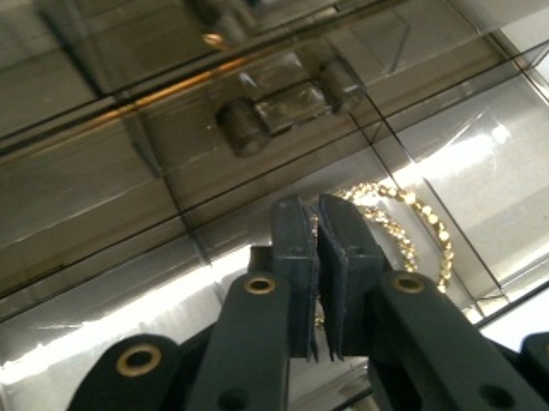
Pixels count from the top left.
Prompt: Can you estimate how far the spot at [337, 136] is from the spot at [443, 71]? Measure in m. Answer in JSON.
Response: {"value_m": 0.06}

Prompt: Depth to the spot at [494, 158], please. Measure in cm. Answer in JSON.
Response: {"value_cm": 14}

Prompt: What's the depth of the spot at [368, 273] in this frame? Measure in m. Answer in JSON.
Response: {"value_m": 0.08}

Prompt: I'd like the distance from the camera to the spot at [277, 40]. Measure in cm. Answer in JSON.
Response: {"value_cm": 7}

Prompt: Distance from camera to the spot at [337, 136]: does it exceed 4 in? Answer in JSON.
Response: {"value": true}

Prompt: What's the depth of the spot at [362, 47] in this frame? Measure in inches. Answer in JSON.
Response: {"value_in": 3}

